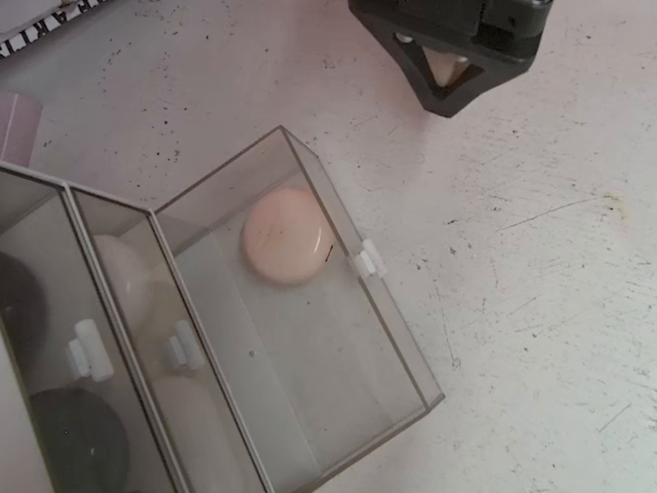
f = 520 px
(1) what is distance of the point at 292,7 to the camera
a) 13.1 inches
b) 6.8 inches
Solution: a) 13.1 inches
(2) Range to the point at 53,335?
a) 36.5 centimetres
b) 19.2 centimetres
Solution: b) 19.2 centimetres
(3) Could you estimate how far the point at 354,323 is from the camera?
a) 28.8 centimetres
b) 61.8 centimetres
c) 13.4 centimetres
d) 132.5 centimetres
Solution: a) 28.8 centimetres
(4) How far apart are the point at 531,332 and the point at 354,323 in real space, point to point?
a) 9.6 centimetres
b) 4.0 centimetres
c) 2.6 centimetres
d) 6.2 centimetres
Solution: a) 9.6 centimetres
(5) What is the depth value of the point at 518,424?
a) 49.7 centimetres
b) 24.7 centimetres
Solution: b) 24.7 centimetres
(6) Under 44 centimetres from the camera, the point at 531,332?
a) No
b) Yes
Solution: b) Yes
